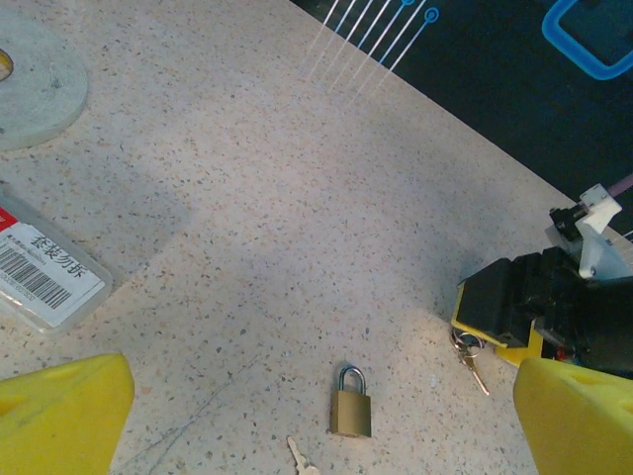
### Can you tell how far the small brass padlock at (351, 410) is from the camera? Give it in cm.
Somewhere near 23.3 cm.

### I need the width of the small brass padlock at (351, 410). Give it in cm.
It's about 2.5 cm across.

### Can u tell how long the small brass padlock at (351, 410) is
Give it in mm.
around 43 mm

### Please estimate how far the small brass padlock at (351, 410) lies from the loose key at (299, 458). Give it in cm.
They're about 4.1 cm apart.

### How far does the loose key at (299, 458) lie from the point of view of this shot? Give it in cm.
Estimated at 21.2 cm.

